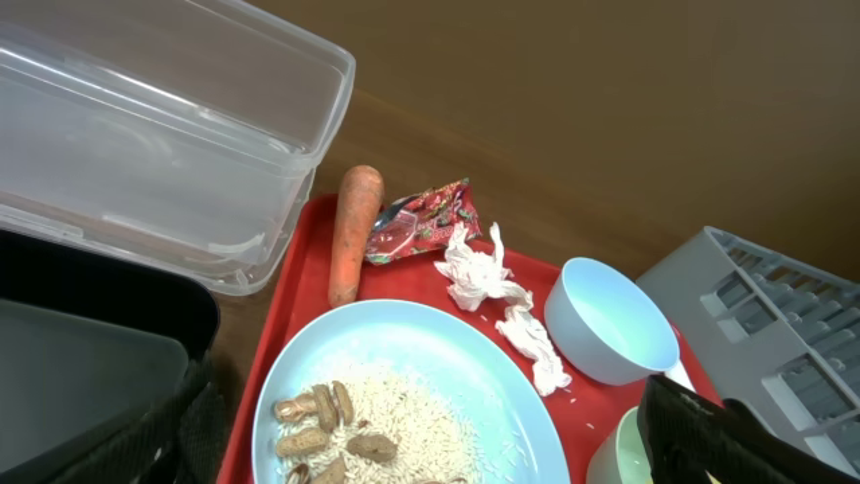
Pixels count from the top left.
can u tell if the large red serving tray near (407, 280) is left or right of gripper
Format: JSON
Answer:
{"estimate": "left"}
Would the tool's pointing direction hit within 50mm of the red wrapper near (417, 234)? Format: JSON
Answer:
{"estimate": false}
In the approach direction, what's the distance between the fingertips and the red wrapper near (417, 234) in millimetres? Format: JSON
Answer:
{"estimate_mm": 269}
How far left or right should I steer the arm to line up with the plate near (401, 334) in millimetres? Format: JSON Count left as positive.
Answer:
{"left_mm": 20}
